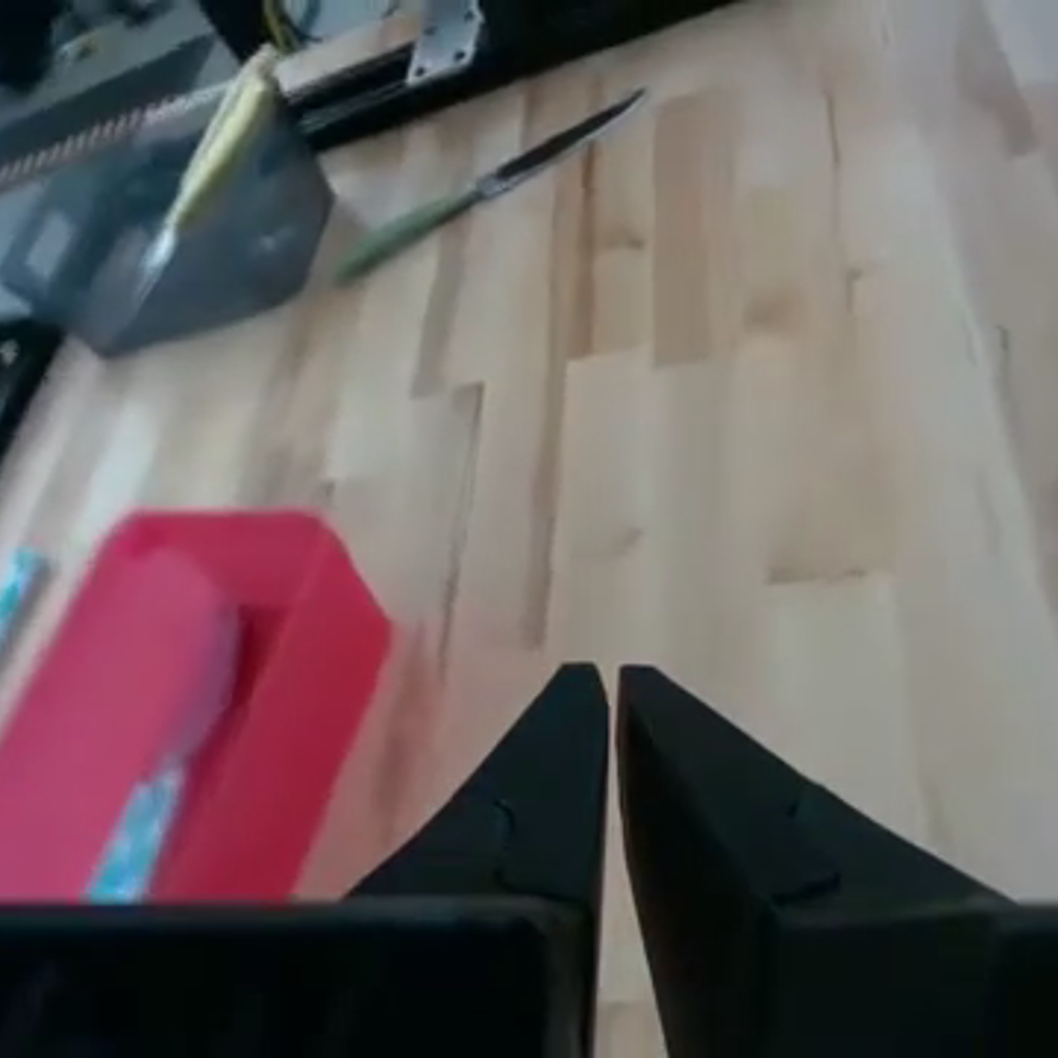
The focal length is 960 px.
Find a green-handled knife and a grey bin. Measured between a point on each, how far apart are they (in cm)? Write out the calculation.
Green-handled knife: pixel (427, 218), depth ≈ 57.9 cm
Grey bin: pixel (74, 265), depth ≈ 65.3 cm
Offset in the image plane ≈ 25.1 cm
Depth offset = 65.3 - 57.9 = 7.4 cm
Distance = √(offset in the image plane² + depth offset²) = √(25.1² + 7.4²) = 26.2 cm
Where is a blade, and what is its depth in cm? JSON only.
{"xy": [568, 136], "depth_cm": 57.4}
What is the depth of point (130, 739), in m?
0.427
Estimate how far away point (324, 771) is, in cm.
37.3
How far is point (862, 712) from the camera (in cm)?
31.0
